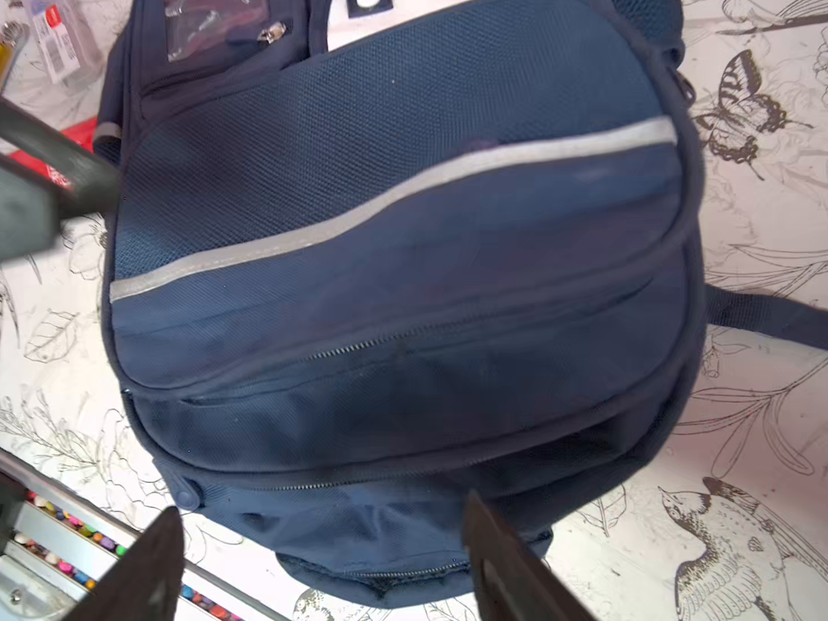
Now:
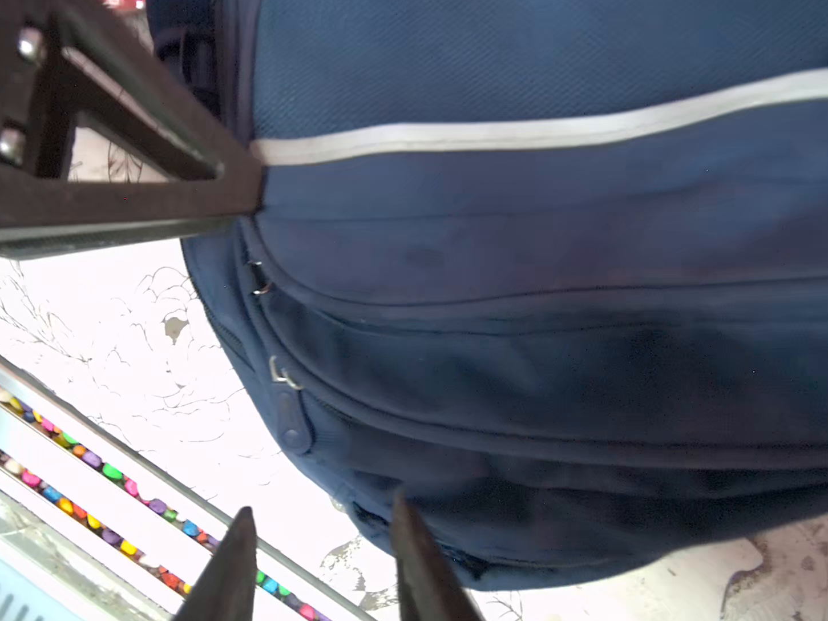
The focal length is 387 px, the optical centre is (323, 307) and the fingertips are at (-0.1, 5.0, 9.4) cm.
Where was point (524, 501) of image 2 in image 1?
[366, 520]
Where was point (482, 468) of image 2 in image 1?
[313, 500]
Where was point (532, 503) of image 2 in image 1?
[373, 521]
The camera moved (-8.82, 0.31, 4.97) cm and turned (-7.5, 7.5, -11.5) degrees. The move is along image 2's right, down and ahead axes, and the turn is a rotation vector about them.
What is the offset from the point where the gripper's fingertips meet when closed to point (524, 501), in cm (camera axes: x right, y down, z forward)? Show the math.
Same point in image 1: (366, 520)
Lens distortion: small
Without the rotation = (366, 520) rotated by (7.5, -7.5, 11.5) degrees = (279, 458)
Parallax in x = 279 - 524 = -245 px
Pixels from centre = 279 - 323 = -44 px
Depth = (focal length * move right - pixels from centre * move ahead) / parallax = (387 * (-8.82) - (-44) * 4.97) / (-245) = (-3413.34 - (-218.68)) / (-245) = -3194.66 / (-245) = 13.0 cm
Right of the camera ≈ 6.8 cm
Down from the camera ≈ 6.1 cm
From the fingertips = (right, down, depth) - fingertips = (6.8, 6.1, 13.0) - (-0.1, 5.0, 9.4) = (6.9, 1.1, 3.6) cm
Would the fingertips close on that exact spot? no
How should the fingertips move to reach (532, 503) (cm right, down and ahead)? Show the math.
Same point in image 1: (373, 521)
Lens distortion: small
Without the rotation = (373, 521) rotated by (7.5, -7.5, 11.5) degrees = (285, 459)
Parallax in x = 285 - 532 = -247 px
Pixels from centre = 285 - 323 = -38 px
Depth = (focal length * move right - pixels from centre * move ahead) / parallax = (387 * (-8.82) - (-38) * 4.97) / (-247) = (-3413.34 - (-188.86)) / (-247) = -3224.48 / (-247) = 13.1 cm
Right of the camera ≈ 7.1 cm
Down from the camera ≈ 6.2 cm
From the fingertips = (right, down, depth) - fingertips = (7.1, 6.2, 13.1) - (-0.1, 5.0, 9.4) = (7.2, 1.2, 3.7) cm
Would the fingertips close on that exact spot? no
